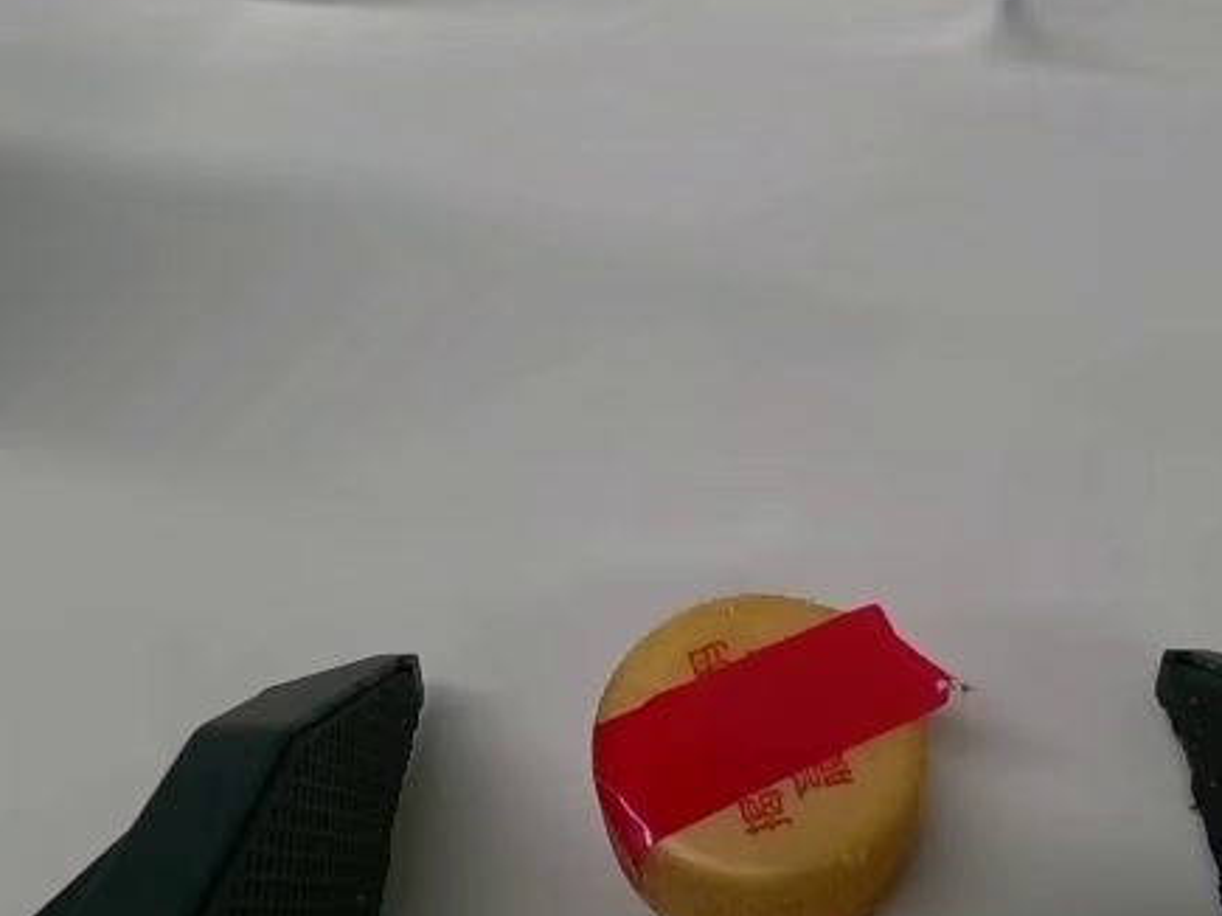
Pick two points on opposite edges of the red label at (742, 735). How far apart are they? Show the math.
Real size: about 2.8 cm
Edge pixels: (607, 825), (895, 634)
Size in the image = sqrt((895 - 607)^2 + (825 - 634)^2) = 346 px
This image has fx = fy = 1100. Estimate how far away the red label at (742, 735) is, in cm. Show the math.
Distance from the camera = focal length * real size / size in the image = 1100 * 2.8 / 346 = 8.9 cm
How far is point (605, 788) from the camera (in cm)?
8.7
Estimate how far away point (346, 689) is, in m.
0.08
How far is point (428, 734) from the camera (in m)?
0.10
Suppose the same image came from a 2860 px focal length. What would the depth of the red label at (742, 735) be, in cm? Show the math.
Distance from the camera = focal length * real size / size in the image = 2860 * 2.8 / 346 = 23.1 cm
